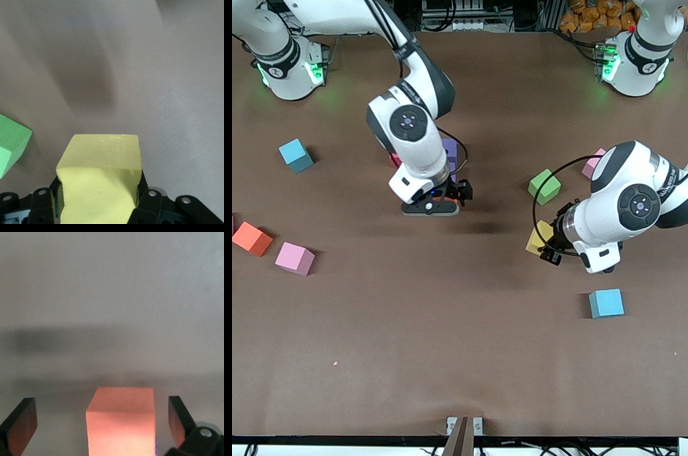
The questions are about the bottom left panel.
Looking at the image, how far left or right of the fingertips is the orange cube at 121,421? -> 1.4 cm right
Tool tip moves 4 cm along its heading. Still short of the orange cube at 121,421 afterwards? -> no
